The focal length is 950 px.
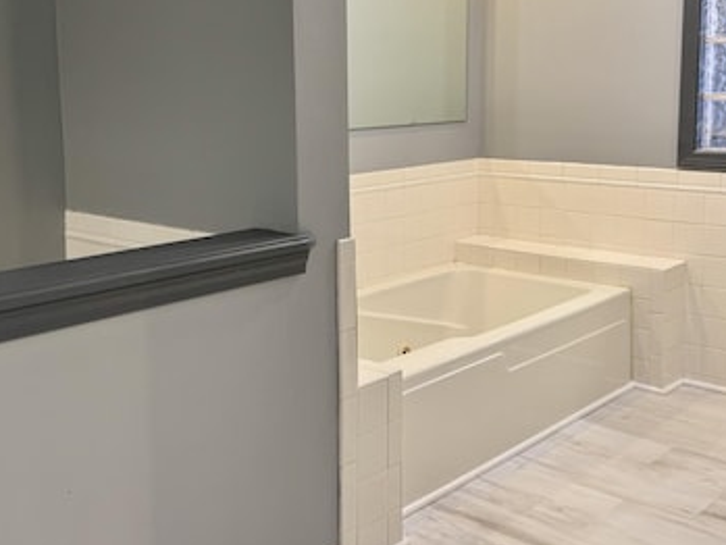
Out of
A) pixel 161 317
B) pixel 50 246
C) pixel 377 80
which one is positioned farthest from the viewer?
pixel 377 80

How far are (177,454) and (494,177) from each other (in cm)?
261

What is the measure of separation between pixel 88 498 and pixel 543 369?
5.84 feet

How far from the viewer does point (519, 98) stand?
408 centimetres

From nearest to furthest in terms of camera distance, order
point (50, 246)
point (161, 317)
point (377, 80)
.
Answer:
point (161, 317) → point (50, 246) → point (377, 80)

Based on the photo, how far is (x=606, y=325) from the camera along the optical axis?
3.49 metres

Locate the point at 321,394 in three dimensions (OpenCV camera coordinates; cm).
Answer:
(-9, 27, 217)

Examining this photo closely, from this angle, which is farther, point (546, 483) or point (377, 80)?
point (377, 80)

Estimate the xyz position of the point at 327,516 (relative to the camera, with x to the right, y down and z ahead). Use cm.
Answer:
(-8, 56, 225)

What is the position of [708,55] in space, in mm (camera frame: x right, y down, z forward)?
(1312, -826, 3579)

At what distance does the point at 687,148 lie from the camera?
3.63 meters

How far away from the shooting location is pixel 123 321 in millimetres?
1775

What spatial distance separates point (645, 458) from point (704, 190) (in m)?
1.12

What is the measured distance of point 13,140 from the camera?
247 centimetres

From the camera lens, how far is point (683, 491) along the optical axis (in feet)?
9.18

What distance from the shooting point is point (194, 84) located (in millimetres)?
2147

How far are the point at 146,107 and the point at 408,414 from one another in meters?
1.07

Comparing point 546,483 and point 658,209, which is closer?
point 546,483

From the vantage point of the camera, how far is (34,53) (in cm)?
247

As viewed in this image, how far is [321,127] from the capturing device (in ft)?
6.64

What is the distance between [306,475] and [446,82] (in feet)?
7.42

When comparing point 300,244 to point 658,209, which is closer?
point 300,244

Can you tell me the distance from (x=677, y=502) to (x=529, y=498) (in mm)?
406
